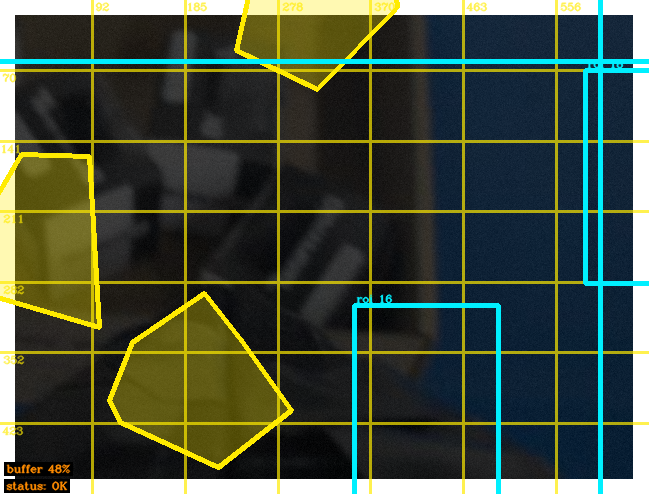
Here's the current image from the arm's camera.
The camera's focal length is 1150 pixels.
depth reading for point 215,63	44.1cm.
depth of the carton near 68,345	37.3cm.
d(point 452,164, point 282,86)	10.5cm.
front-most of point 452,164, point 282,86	Point 282,86.
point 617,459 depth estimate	43.7cm.
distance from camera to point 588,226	49.9cm.
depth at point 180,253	45.5cm.
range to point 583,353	46.2cm.
